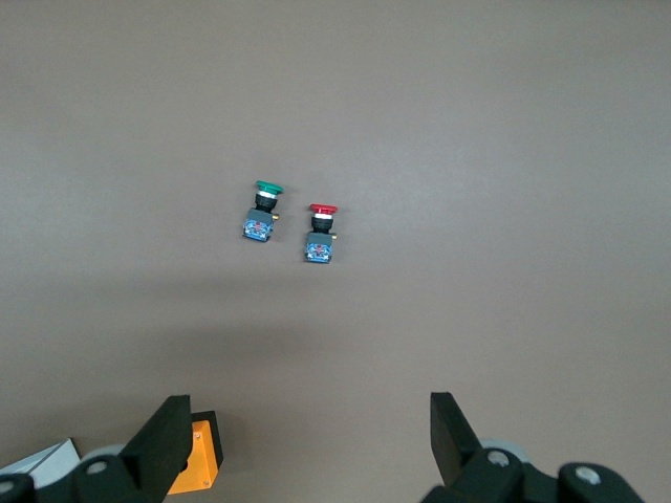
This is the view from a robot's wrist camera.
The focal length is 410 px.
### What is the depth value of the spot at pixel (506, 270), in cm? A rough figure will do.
58

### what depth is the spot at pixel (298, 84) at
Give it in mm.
559

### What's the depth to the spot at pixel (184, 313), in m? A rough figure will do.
0.58

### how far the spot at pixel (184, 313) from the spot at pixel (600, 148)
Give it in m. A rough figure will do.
0.64

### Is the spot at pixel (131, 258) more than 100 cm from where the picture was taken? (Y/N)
N

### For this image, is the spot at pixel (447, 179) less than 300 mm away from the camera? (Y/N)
N

